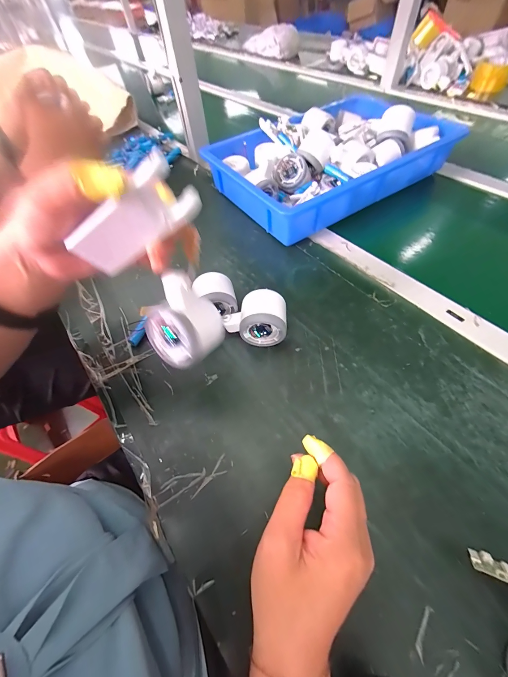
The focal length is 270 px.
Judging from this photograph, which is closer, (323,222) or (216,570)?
(216,570)

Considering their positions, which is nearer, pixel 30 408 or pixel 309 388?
pixel 309 388

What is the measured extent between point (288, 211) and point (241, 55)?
125.6cm

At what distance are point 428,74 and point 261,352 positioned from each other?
1.022m

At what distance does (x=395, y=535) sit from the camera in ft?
0.798

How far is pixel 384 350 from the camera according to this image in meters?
0.346

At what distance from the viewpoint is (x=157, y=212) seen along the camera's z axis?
18.8 centimetres

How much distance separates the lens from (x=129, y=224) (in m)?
0.193

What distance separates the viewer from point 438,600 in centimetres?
21.9

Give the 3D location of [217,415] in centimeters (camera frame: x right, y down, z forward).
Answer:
(-4.2, 9.0, 31.8)

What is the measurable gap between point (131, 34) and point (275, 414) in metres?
2.335

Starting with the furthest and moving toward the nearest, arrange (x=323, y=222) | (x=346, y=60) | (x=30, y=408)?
(x=346, y=60) → (x=30, y=408) → (x=323, y=222)

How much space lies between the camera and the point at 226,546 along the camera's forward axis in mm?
248

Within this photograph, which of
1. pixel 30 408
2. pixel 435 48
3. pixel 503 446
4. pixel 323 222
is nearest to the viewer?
pixel 503 446

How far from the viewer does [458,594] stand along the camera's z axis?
22.0 cm

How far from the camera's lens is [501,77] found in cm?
75.1

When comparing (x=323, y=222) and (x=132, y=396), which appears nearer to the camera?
(x=132, y=396)

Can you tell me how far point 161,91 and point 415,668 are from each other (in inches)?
54.37

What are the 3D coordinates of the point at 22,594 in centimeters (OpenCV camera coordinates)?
(-15.5, 17.2, 18.2)

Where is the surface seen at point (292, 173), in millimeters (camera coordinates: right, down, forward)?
(69, -300, 491)

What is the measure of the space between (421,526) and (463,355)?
20.3cm

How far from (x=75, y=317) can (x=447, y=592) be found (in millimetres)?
526

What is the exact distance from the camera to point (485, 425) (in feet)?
0.949
